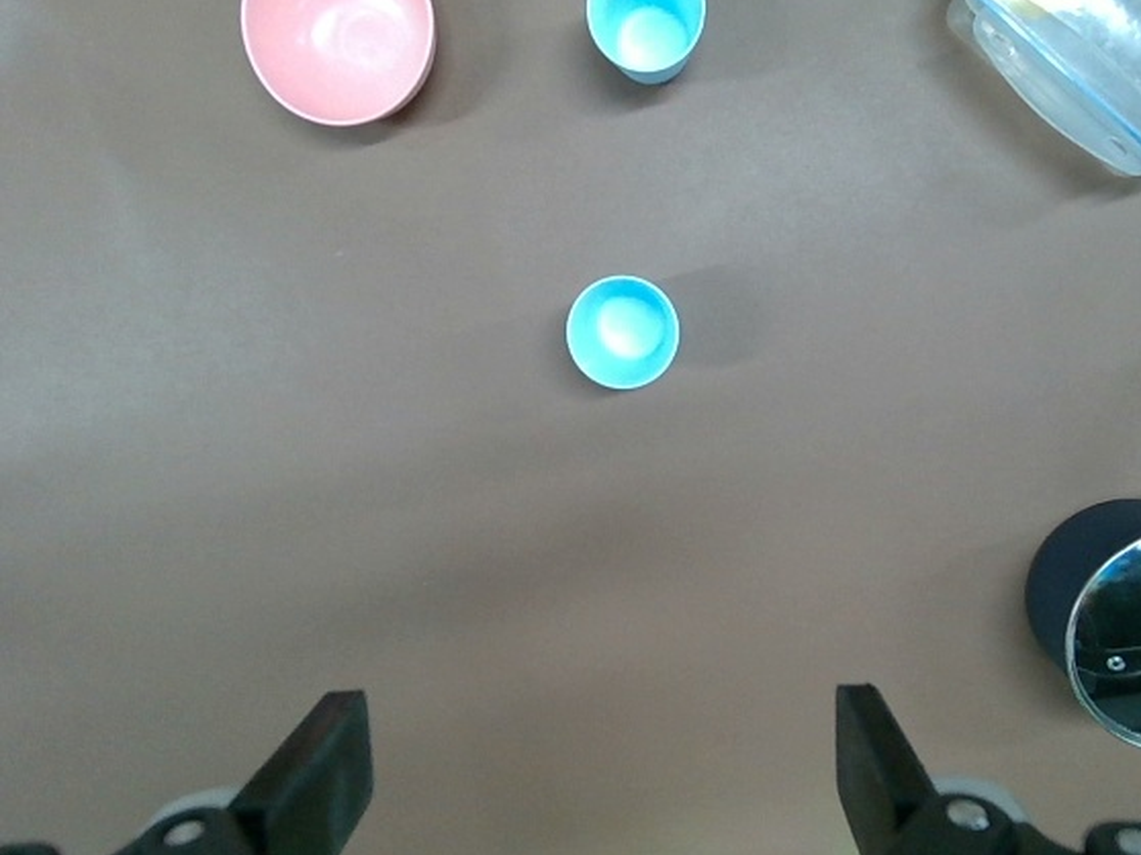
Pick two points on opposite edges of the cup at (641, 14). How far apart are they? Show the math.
Real size ~ 8.1 cm
Opposite edges: (587, 14), (704, 14)
Size in pixels = 704 - 587 = 117 px
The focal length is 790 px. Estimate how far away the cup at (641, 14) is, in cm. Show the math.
Depth = focal length * real size / size in pixels = 790 * 8.1 / 117 = 54.7 cm
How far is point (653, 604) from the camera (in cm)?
65.9
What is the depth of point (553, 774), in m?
0.69
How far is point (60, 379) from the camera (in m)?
0.65
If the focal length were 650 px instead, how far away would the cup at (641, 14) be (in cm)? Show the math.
Depth = focal length * real size / size in pixels = 650 * 8.1 / 117 = 45.0 cm
